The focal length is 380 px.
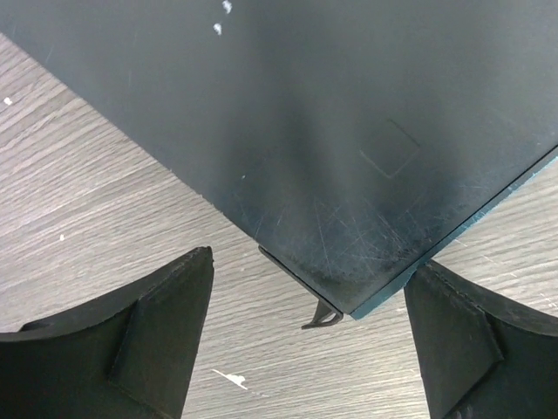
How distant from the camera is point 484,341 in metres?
0.075

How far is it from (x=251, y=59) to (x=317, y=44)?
0.066ft

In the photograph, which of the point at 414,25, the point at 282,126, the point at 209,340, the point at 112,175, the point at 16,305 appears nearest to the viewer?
the point at 414,25

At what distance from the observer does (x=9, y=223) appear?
223mm

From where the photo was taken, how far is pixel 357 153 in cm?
11.4

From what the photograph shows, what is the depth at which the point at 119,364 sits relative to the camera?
81 mm

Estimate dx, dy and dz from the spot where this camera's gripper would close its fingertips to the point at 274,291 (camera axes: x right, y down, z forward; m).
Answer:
(-0.013, 0.023, 0.046)

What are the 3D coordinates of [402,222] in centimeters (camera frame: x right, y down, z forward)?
(4.0, 0.4, 11.8)

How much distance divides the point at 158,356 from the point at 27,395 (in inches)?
1.67

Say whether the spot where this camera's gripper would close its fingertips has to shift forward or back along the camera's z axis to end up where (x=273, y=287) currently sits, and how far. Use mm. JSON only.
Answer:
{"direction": "forward", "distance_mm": 45}

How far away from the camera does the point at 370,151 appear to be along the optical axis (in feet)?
0.368

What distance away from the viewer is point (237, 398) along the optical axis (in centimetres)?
23.4

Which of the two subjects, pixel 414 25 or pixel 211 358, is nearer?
pixel 414 25

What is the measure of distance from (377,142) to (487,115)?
31 millimetres

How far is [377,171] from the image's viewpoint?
114mm

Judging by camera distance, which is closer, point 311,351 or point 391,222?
point 391,222

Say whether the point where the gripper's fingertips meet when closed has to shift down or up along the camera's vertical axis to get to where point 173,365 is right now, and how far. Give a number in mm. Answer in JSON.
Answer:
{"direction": "down", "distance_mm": 27}

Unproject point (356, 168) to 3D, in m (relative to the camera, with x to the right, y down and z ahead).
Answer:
(0.024, -0.013, 0.115)

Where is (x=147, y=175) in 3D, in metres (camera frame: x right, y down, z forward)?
(-0.062, -0.017, 0.187)

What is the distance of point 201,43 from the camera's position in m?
0.115

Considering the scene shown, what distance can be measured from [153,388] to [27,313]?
0.200 m

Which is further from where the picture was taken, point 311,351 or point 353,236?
point 311,351

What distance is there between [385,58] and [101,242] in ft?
0.577

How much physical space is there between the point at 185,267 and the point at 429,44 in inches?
3.80

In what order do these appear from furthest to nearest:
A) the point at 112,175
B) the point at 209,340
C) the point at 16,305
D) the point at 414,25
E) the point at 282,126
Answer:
the point at 16,305 > the point at 209,340 > the point at 112,175 > the point at 282,126 > the point at 414,25

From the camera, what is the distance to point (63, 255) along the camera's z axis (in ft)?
0.729

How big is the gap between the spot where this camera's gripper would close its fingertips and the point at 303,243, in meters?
0.022
